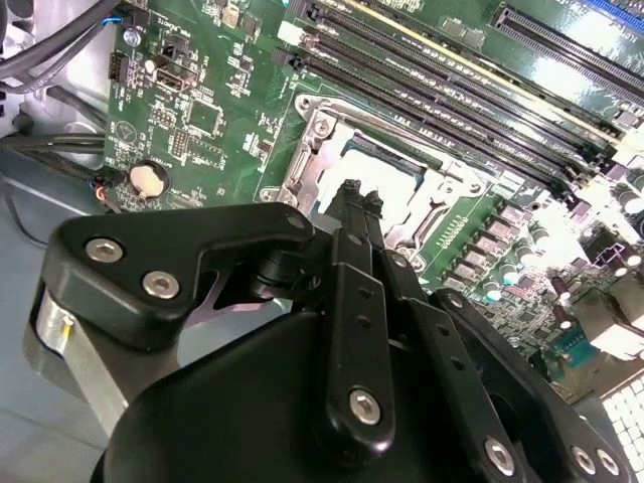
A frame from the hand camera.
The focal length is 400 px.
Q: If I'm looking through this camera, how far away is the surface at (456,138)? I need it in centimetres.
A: ~18.6 cm
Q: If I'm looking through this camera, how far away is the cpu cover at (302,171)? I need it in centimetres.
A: ~20.6 cm
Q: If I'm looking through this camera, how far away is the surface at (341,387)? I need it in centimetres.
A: ~6.3 cm
